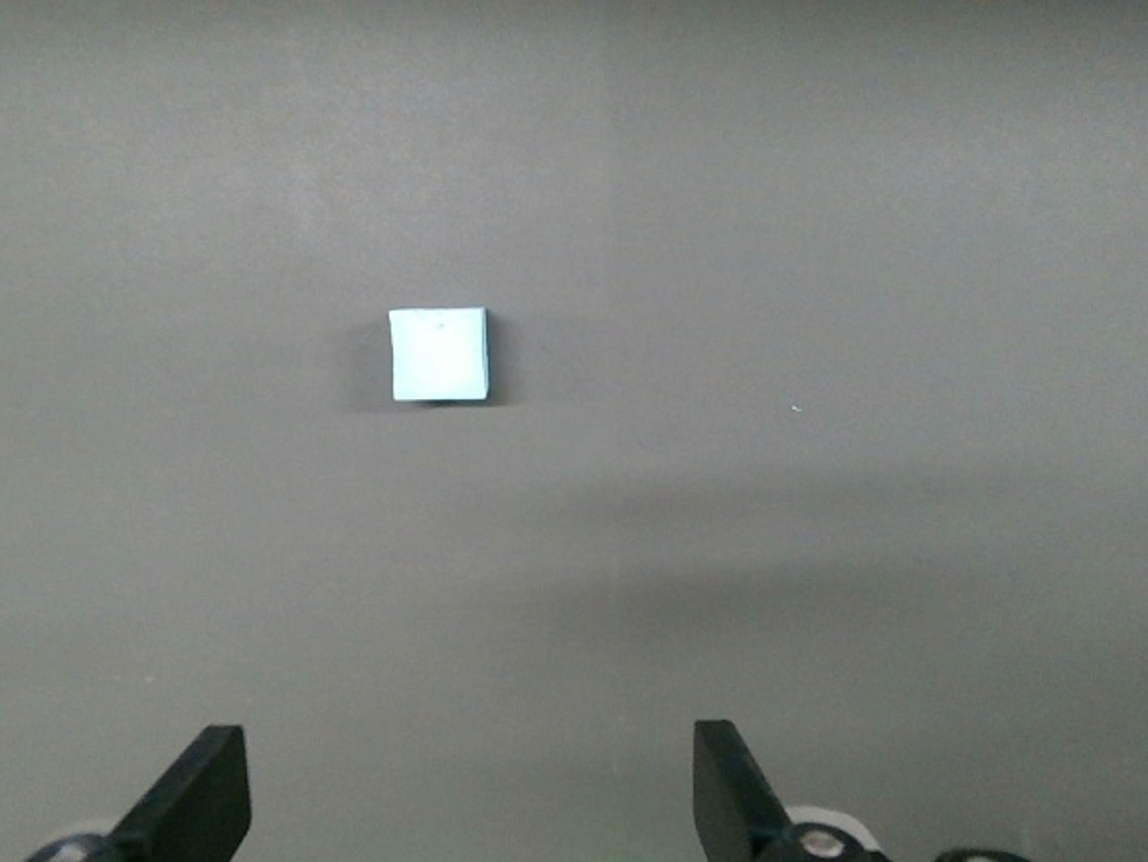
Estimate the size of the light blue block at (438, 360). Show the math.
Real size ≈ 6.0 cm
Edge pixels: (437, 308), (440, 401)
Size in the image = √((440 - 437)² + (401 - 308)²) = 93 px
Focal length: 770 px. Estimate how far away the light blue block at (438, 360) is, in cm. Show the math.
Depth = focal length · real size / size in the image = 770 · 6.0 / 93 = 49.7 cm
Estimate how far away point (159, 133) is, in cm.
52.0
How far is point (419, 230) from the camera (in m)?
0.537
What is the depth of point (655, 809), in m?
0.644
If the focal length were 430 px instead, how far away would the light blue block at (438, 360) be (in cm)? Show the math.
Depth = focal length · real size / size in the image = 430 · 6.0 / 93 = 27.7 cm
